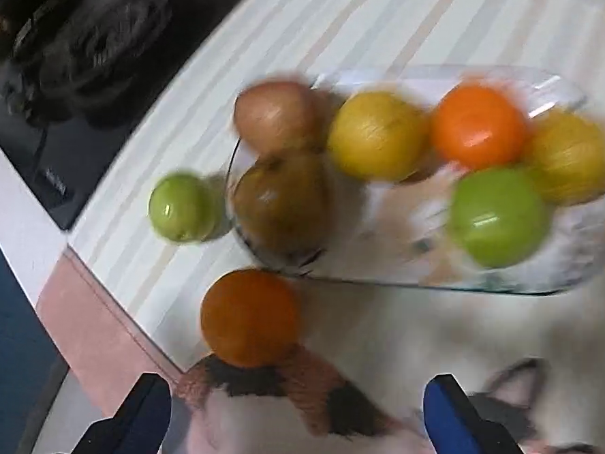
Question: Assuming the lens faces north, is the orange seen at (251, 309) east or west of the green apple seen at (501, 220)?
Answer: West

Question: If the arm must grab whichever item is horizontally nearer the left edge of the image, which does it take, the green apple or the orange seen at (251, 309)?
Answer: The orange

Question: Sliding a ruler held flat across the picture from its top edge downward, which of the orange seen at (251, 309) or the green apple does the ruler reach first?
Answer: The green apple

